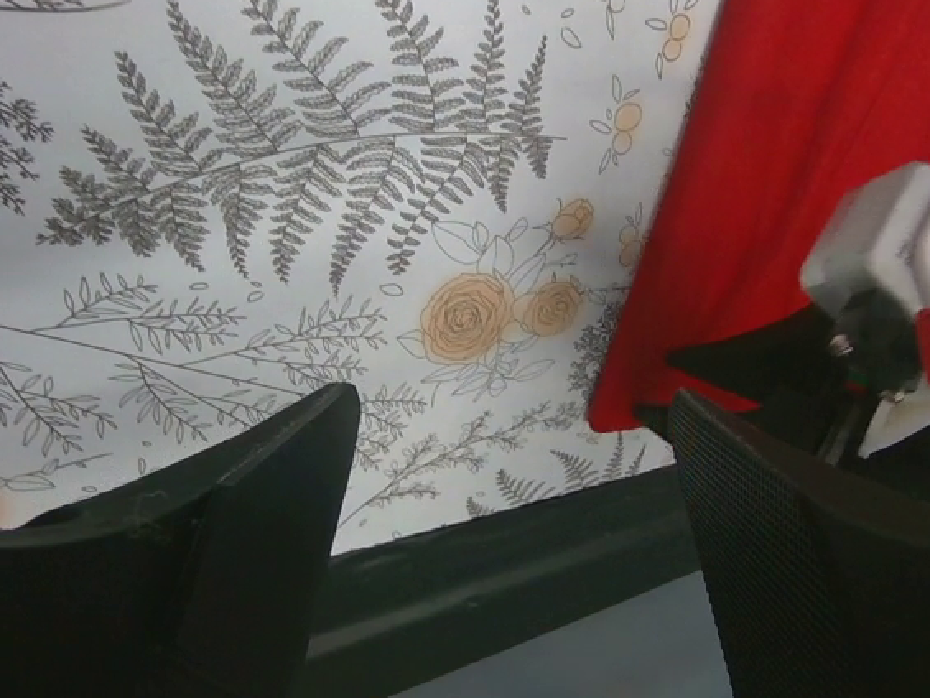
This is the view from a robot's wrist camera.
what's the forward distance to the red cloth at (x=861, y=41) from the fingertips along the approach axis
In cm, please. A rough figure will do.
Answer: Approx. 19 centimetres.
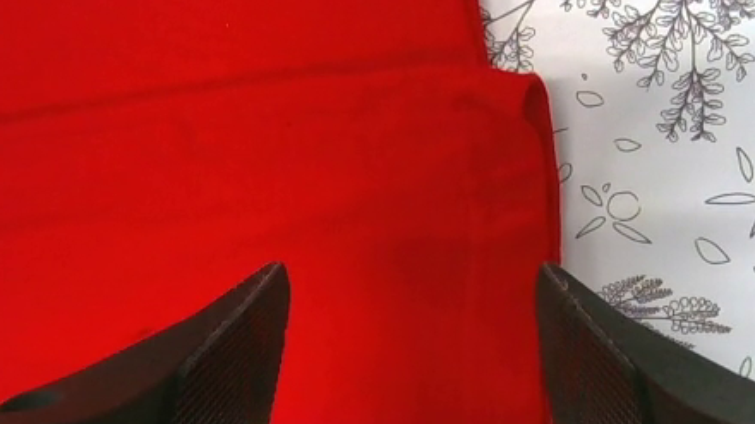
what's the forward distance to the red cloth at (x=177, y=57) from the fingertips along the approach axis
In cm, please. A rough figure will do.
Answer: Approx. 9 centimetres.
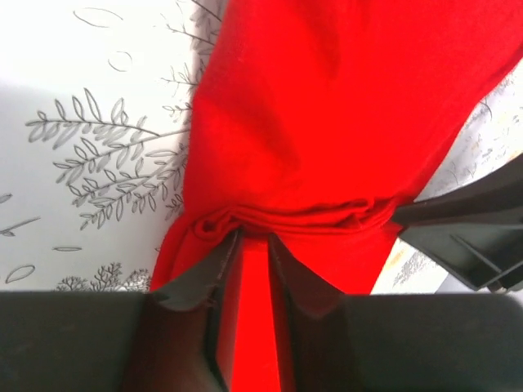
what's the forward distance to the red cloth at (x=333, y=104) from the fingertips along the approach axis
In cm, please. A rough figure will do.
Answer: Approx. 4 centimetres.
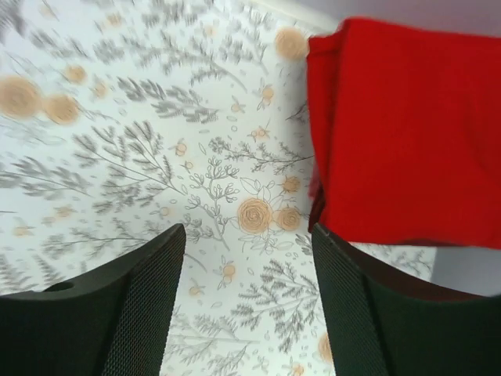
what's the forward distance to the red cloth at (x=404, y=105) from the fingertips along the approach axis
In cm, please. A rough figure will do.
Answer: Approx. 16 centimetres.
